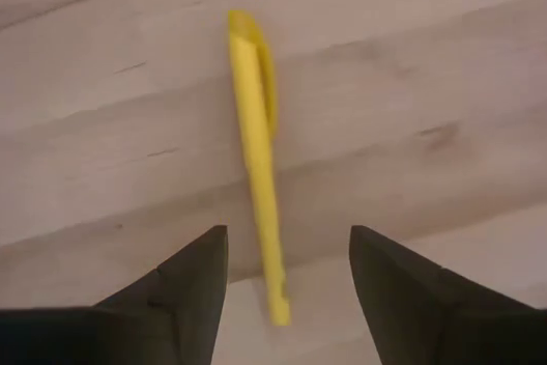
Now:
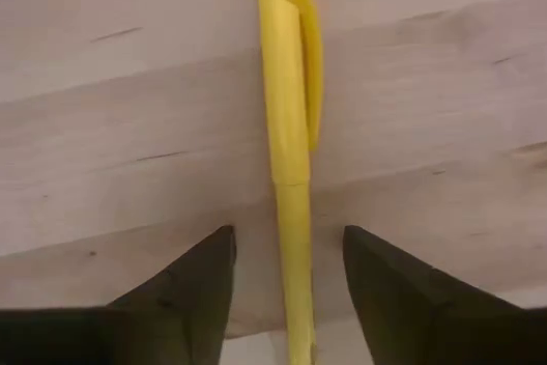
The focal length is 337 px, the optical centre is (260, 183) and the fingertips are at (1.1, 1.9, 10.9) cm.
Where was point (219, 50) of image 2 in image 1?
[201, 76]
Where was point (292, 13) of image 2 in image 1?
[252, 48]
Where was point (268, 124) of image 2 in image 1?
[240, 124]
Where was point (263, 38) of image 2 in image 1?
[233, 66]
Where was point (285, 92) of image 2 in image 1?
[249, 103]
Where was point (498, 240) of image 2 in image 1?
[411, 200]
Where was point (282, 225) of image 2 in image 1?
[255, 199]
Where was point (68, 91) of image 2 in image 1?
[93, 110]
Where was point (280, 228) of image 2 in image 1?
[254, 201]
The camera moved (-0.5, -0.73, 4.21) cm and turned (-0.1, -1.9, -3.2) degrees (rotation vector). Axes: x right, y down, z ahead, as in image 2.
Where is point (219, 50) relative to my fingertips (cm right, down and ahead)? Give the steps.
Same point in image 1: (201, 76)
Lens distortion: small
With the camera's turn undone = (201, 76) rotated by (0.1, 1.9, 3.2) degrees = (218, 73)
Parallax in y = 73 - 50 = 23 px
Pixels from centre = 73 - 183 = -110 px
Depth = (focal length · move down - pixels from centre · move ahead) / parallax = (337 · (-0.73) - (-110) · 4.21) / 23 = (-246.01 - (-463.1)) / 23 = 217.09 / 23 = 9.4 cm
Right of the camera = (x - centre x) · depth / focal length = (219 - 260) · 9.4 / 337 = -1.1 cm
Down from the camera = (y - centre y) · depth / focal length = (50 - 183) · 9.4 / 337 = -3.7 cm
From the fingertips = (right, down, depth) - fingertips = (-1.1, -3.7, 9.4) - (1.1, 1.9, 10.9) = (-2.2, -5.6, -1.5) cm
Would closing now pinch that exact spot? no
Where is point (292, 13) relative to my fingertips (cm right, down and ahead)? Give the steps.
Same point in image 1: (252, 48)
Lens distortion: small
With the camera's turn undone = (252, 48) rotated by (0.1, 1.9, 3.2) degrees = (271, 47)
Parallax in y = 47 - 13 = 34 px
Pixels from centre = 47 - 183 = -136 px
Depth = (focal length · move down - pixels from centre · move ahead) / parallax = (337 · (-0.73) - (-136) · 4.21) / 34 = (-246.01 - (-572.56)) / 34 = 326.55 / 34 = 9.6 cm
Right of the camera = (x - centre x) · depth / focal length = (292 - 260) · 9.6 / 337 = 0.9 cm
Down from the camera = (y - centre y) · depth / focal length = (13 - 183) · 9.6 / 337 = -4.8 cm
From the fingertips = (right, down, depth) - fingertips = (0.9, -4.8, 9.6) - (1.1, 1.9, 10.9) = (-0.2, -6.7, -1.3) cm
Would closing now pinch that exact spot? no
